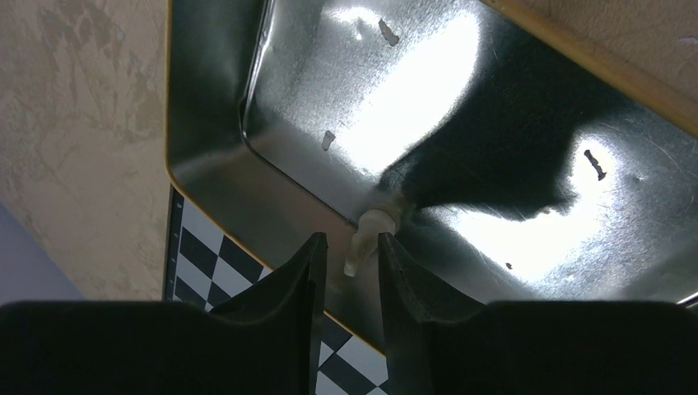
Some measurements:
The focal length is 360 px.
(1) Camera distance of the spot at pixel column 621, row 335?
Solution: 1.2 inches
(2) Give the depth of the spot at pixel column 411, row 379 relative to the camera.
Solution: 2.6 inches
(3) Find the distance between the spot at pixel column 575, row 166 and the camera.
Solution: 4.6 inches
(4) Tell me the distance from the camera to the spot at pixel column 331, row 177.
Solution: 6.6 inches
